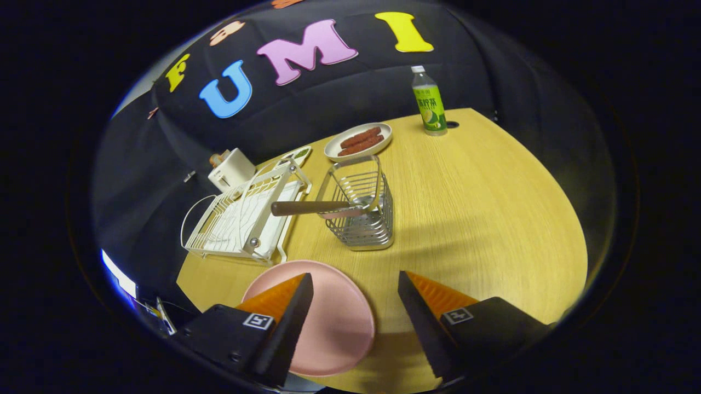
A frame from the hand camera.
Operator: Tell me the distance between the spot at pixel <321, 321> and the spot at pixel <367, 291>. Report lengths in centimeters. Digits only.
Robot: 7.8
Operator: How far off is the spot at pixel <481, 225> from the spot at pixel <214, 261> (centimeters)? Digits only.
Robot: 62.7
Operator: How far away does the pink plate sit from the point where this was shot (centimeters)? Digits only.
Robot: 17.1
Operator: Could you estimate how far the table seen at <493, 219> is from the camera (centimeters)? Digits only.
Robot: 19.5
